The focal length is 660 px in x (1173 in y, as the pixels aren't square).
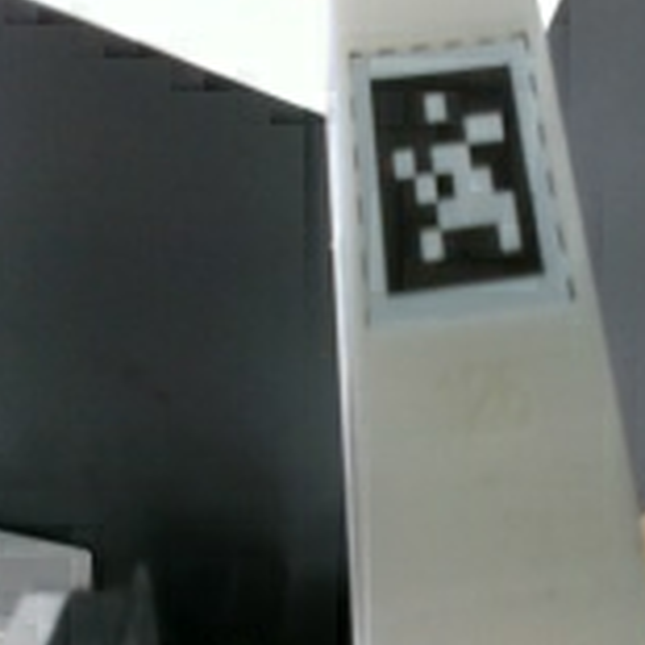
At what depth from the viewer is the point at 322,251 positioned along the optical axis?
0.253m

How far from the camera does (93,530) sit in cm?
39.8

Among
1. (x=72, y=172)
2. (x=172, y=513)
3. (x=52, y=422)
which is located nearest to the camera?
(x=72, y=172)

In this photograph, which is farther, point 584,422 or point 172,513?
point 172,513

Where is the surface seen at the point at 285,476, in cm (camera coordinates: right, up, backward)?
(-1.9, -4.5, -34.9)

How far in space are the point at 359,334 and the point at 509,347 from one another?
1.8 cm

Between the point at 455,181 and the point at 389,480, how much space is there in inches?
1.04

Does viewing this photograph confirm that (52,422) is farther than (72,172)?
Yes

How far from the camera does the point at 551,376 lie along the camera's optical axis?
7.8cm

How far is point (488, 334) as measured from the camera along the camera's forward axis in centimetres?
8.0

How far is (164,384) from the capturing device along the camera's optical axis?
0.309 metres

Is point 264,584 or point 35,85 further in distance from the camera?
point 264,584

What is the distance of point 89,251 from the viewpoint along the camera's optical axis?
263 mm

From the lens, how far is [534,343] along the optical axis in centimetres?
7.9

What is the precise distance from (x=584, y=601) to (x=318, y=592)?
0.370 m

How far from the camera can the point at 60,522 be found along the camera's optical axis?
1.291 feet

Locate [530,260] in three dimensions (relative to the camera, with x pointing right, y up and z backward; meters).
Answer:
(0.027, 0.005, -0.083)

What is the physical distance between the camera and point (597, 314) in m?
0.080

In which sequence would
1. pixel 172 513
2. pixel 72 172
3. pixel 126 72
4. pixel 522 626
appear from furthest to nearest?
pixel 172 513 → pixel 72 172 → pixel 126 72 → pixel 522 626

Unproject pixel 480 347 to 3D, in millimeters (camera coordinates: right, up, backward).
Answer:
(19, -2, -79)

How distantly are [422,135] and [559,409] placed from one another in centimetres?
2.8
